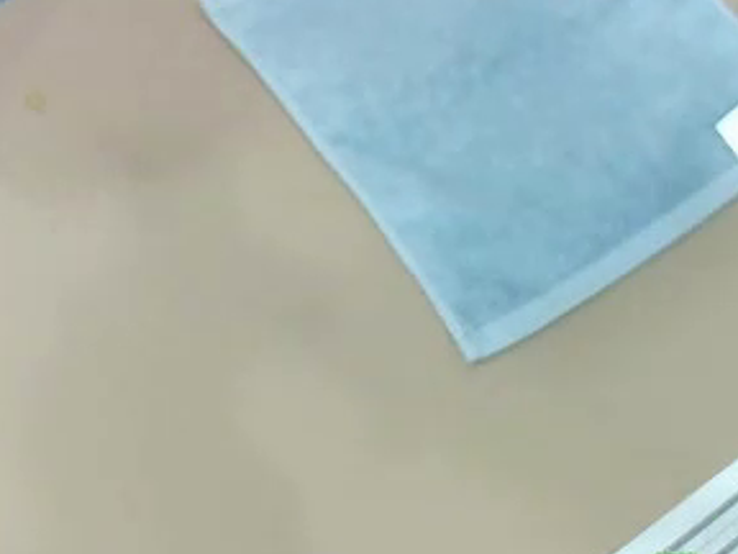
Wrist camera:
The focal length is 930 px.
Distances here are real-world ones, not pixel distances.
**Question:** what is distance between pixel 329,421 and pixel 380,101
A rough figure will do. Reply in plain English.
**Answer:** The real-world distance between pixel 329,421 and pixel 380,101 is approximately 9 inches.

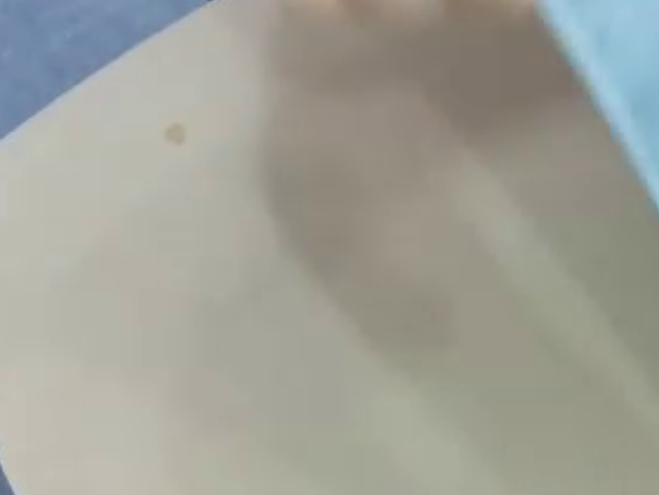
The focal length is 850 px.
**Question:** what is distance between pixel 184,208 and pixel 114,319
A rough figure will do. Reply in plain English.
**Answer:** The real-world distance between pixel 184,208 and pixel 114,319 is approximately 4 inches.

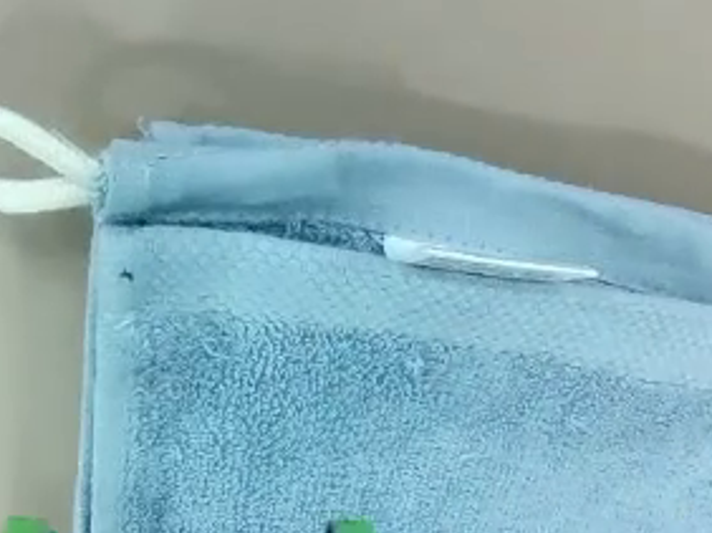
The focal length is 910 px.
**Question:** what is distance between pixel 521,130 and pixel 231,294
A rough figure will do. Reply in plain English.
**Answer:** The real-world distance between pixel 521,130 and pixel 231,294 is approximately 3 inches.

